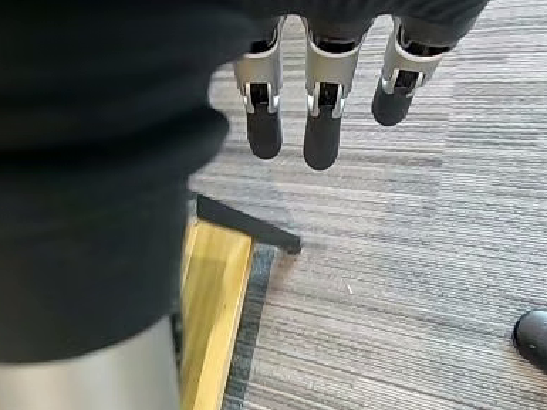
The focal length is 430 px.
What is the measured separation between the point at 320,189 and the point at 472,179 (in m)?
0.21

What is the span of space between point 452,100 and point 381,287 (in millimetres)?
284

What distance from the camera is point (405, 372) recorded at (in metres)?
0.55

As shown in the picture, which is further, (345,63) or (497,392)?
(497,392)

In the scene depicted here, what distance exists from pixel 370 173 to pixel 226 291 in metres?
0.26

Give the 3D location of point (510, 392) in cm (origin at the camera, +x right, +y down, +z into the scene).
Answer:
(27.5, 21.7, 50.0)

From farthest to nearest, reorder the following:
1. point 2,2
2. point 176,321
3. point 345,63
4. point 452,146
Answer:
point 452,146 > point 345,63 > point 176,321 > point 2,2

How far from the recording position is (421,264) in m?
0.57

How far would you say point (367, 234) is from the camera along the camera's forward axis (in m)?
0.60

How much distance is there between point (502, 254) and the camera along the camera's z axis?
20.84 inches

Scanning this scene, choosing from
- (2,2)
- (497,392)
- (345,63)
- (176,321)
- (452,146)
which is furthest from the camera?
(452,146)

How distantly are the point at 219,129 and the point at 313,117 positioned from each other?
0.11m

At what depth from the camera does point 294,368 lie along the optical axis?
610 mm

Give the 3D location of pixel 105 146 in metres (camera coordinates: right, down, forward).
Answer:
(-0.019, -0.007, 0.049)

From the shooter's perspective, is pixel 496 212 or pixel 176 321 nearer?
pixel 176 321

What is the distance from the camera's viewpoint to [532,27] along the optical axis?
1.868 ft

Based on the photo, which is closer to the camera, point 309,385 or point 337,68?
point 337,68

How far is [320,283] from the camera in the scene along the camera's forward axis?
2.028ft

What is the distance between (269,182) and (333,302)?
0.21m

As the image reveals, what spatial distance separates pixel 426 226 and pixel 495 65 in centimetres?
25.0

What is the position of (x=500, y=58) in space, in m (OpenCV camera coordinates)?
(0.323, -0.208, 0.578)

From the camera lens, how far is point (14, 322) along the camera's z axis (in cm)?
5.2

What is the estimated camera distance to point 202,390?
54.5 centimetres
